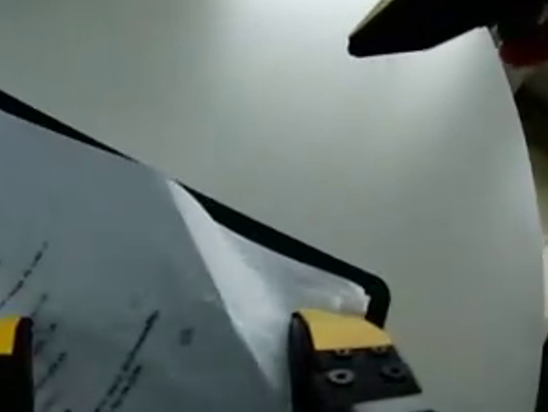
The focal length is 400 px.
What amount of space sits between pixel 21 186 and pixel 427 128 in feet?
0.764

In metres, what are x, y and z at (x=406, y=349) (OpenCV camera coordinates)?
(0.056, 0.058, 0.147)

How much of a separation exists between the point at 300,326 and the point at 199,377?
34mm

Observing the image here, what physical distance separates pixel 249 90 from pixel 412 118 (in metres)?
0.108

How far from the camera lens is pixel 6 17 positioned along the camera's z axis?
0.231m

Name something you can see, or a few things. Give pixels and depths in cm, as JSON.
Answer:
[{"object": "page", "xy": [303, 291], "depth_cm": 14.6}]

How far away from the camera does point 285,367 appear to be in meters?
0.121

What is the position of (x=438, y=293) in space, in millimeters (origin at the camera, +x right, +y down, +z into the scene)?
(77, 41, 167)

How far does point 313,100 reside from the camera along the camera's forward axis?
231mm

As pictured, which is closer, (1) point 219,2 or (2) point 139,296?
(2) point 139,296

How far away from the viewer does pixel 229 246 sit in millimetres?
148

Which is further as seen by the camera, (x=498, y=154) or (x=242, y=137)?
(x=498, y=154)

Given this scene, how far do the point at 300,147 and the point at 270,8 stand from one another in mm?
168

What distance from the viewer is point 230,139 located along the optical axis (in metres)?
0.196

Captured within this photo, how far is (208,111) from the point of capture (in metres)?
0.206

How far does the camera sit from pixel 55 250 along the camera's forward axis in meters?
0.128

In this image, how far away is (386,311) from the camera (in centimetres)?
15.5

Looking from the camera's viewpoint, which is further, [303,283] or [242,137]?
[242,137]
